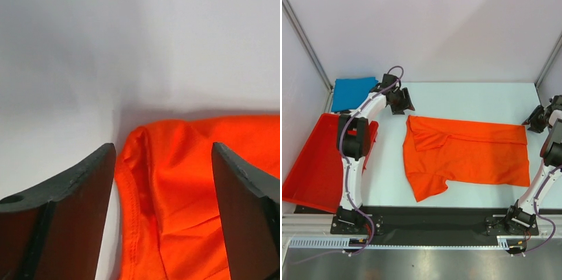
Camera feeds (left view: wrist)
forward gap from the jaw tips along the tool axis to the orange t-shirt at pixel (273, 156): 4.7cm
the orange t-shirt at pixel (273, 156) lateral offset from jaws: 10.4cm right
